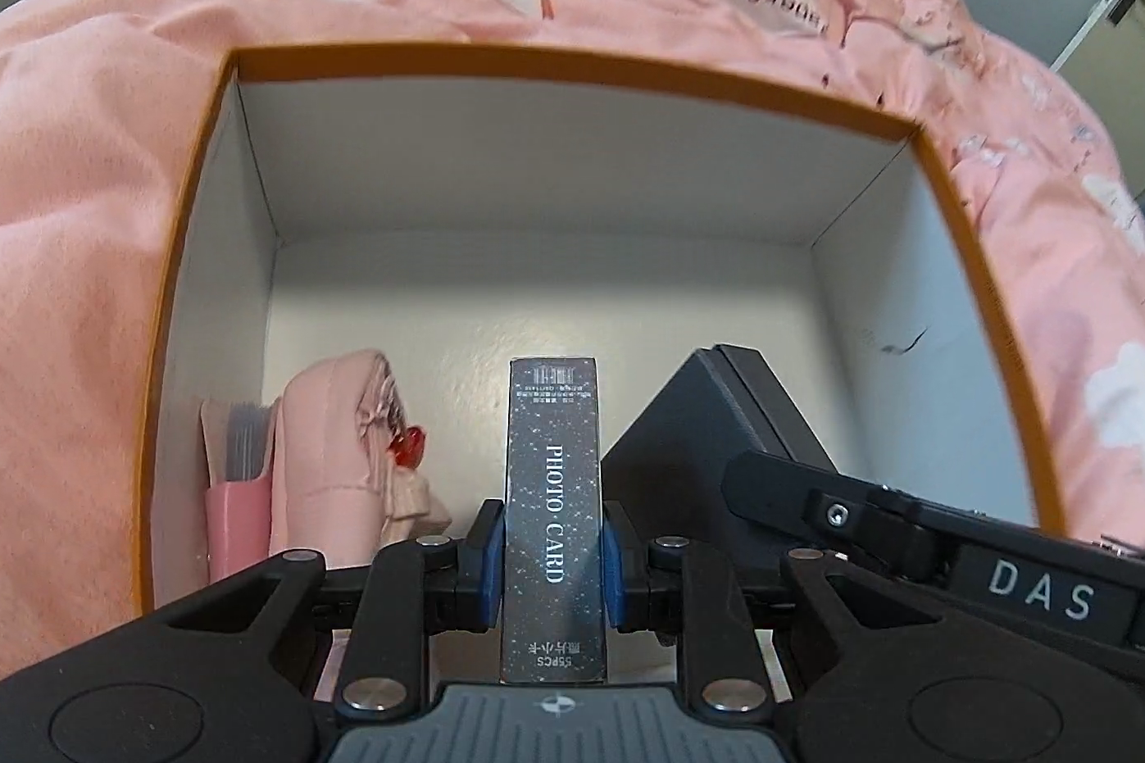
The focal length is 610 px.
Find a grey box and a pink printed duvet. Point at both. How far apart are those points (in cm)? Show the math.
Grey box: at (555, 501), depth ≈ 14.0 cm
Pink printed duvet: at (41, 383), depth ≈ 12.0 cm
Difference in the image plane ≈ 14.0 cm
Depth difference = 14.0 − 12.0 = 2.0 cm
Distance = √(difference in the image plane² + depth difference²) = √(14.0² + 2.0²) = 14.1 cm
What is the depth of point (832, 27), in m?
0.553
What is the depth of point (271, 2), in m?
0.243
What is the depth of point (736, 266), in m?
0.321
